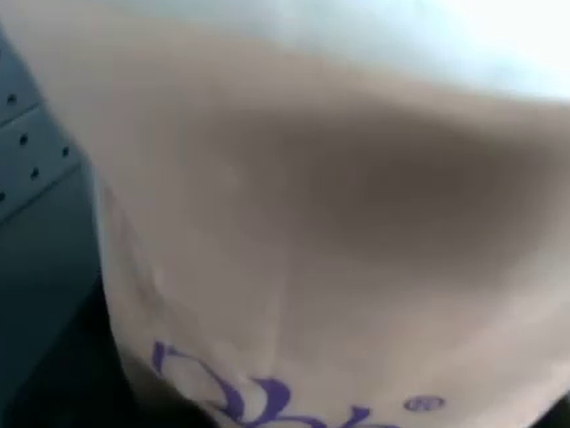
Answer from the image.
[request] How far apart are the surface at 21,283 and the surface at 81,283 in real space, point to point (centimeters)?
[reply] Roughly 2.8 cm
[request] Which is more close to camera, the surface at 68,182 or the surface at 25,103?
[reply] The surface at 25,103
[request] Depth to the surface at 19,215, please. In centimeters, please.
[reply] Roughly 24.3 cm
[request] Let me know the depth of the surface at 21,283. In centimeters, please.
[reply] Roughly 21.7 cm
[request] How far is the surface at 19,215 from the surface at 39,322 (centimeters)?
[reply] Roughly 7.0 cm
[request] Quick one: depth of the surface at 20,230 (centimeters)?
[reply] Roughly 23.7 cm
[request] How far is the surface at 39,322 from where the picture was taken (centimeters)?
[reply] Roughly 20.6 cm
